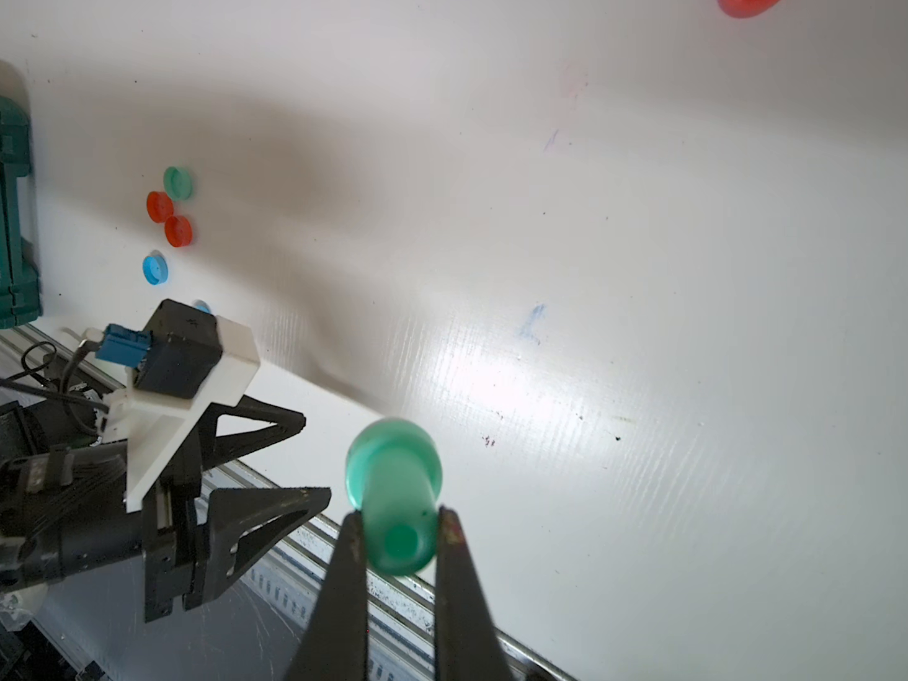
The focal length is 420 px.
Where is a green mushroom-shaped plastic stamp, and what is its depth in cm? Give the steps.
Pixel: (392, 462)
Opposite edges: (393, 418), (393, 575)
Span in the image = 575 - 418 = 157 px
Real span ≈ 4.0 cm
Depth = focal length · real span / span in the image = 420 · 4.0 / 157 = 10.7 cm
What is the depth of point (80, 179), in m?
0.409
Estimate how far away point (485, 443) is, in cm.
28.1
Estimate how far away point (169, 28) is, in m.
0.322
